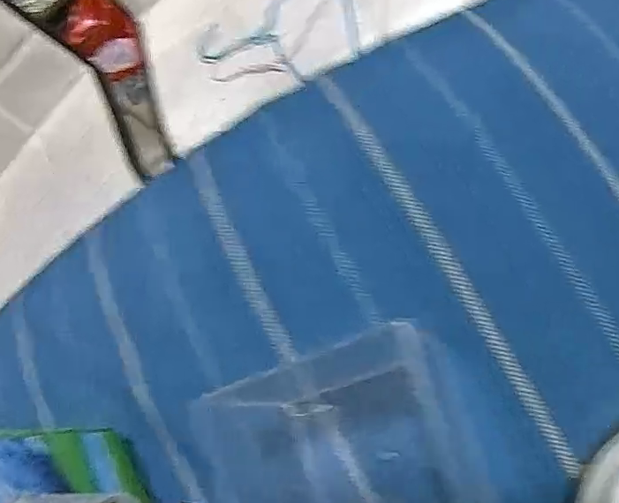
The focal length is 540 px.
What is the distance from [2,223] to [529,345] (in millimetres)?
936

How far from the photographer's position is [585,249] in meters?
0.181

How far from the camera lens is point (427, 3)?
1.982 feet

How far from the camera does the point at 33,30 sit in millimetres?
704

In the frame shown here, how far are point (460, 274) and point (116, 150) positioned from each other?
2.208 feet

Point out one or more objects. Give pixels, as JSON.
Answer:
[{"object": "clear box", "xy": [345, 466]}]

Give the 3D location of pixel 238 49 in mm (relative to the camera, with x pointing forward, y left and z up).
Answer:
(701, 106, 275)

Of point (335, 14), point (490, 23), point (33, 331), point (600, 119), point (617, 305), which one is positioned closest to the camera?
point (617, 305)

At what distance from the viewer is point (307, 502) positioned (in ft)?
0.646

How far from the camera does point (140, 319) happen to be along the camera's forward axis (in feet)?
0.828

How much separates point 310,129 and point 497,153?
3.32 inches

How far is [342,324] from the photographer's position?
21.1cm

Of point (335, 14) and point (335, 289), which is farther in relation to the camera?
point (335, 14)

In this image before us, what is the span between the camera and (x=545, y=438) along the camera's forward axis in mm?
169

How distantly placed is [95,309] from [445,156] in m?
0.187

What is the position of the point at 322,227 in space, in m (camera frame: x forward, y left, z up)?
(0.226, -0.005, 0.010)

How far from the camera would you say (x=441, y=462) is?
0.181 meters

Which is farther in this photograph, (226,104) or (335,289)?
(226,104)
